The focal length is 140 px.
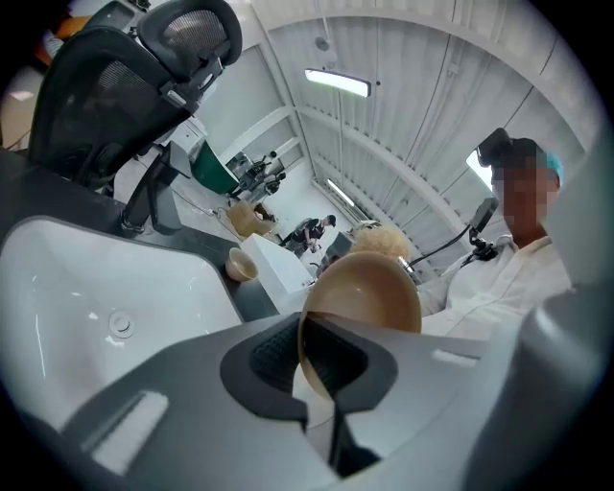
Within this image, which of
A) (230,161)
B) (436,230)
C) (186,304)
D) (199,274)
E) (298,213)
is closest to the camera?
(186,304)

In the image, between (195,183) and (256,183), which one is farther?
(256,183)

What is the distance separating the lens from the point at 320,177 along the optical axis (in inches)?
172.32

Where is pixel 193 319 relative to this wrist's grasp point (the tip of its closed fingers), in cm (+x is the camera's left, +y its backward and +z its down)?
(21.5, -11.0, 9.4)

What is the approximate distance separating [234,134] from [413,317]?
13.113ft

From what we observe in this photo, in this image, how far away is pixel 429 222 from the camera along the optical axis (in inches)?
84.77

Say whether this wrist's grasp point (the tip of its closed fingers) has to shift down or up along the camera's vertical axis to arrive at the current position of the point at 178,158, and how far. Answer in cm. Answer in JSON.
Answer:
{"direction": "up", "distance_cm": 18.5}

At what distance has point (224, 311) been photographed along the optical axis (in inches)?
11.91

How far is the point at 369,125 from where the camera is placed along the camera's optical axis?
1.81 m

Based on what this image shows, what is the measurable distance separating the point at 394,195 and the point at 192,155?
4.14 m

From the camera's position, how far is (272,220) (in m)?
3.06

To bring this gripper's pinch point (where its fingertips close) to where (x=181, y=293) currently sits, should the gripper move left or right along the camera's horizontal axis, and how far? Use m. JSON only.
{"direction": "left", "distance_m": 0.248}

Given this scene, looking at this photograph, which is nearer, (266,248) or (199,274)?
(199,274)

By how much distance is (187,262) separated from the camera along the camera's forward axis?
0.964ft

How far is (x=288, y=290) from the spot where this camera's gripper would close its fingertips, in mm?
1154

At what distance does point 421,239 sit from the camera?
2653 mm

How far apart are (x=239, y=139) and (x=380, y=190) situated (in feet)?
11.36

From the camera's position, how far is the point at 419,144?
134.5 centimetres

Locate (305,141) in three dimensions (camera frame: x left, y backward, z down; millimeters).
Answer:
(-95, -3568, -2827)

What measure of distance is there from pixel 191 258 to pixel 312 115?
140.20 inches

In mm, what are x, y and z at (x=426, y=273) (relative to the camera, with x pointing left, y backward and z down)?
(-2965, -2814, 742)

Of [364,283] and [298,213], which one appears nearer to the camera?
[364,283]

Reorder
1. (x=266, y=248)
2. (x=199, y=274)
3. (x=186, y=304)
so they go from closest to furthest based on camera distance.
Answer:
(x=186, y=304) < (x=199, y=274) < (x=266, y=248)

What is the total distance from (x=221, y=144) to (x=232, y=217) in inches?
71.02

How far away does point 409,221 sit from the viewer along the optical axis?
8.821 ft

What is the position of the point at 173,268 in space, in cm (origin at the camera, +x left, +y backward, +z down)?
(27.4, -24.8, 5.4)

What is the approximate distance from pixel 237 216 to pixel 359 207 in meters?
3.26
